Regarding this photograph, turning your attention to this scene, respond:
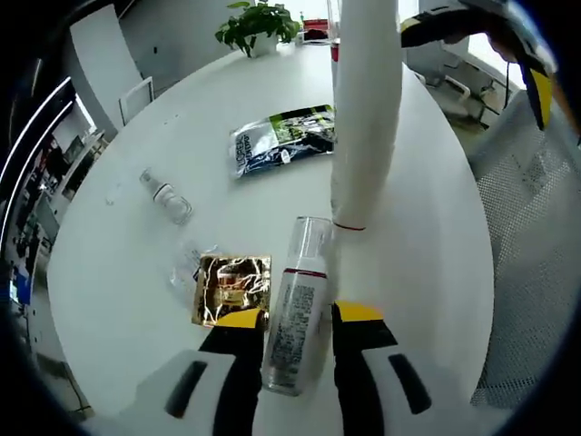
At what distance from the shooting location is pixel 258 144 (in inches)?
8.84

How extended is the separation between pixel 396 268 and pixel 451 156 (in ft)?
0.60

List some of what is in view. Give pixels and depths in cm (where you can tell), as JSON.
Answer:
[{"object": "mesh chair", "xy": [531, 236]}, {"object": "white bottle", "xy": [295, 341], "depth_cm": 9.2}, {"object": "green-black sachet", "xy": [286, 136], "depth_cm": 22.6}, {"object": "clear wrapper", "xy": [189, 263]}, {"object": "gold foil square", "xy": [233, 289], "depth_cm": 13.9}, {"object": "tube", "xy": [363, 118]}]

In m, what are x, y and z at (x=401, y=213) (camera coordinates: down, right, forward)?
(-0.003, 0.097, 0.155)

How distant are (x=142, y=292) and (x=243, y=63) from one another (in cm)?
86.7

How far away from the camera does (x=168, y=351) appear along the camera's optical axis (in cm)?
11.5

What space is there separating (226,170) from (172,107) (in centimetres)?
47.7

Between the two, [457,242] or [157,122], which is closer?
[457,242]

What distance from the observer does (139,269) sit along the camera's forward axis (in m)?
0.16

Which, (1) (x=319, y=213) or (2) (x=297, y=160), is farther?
(2) (x=297, y=160)

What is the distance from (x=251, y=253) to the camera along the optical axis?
15.6 cm

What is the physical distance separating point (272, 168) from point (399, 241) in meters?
0.15

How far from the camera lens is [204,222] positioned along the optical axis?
181mm

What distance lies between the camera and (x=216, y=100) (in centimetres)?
36.3

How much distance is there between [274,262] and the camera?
0.493 ft

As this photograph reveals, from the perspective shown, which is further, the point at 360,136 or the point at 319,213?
the point at 319,213

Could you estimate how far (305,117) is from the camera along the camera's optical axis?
245 millimetres

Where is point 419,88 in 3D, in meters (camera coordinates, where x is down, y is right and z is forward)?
(-0.304, 0.295, 0.302)
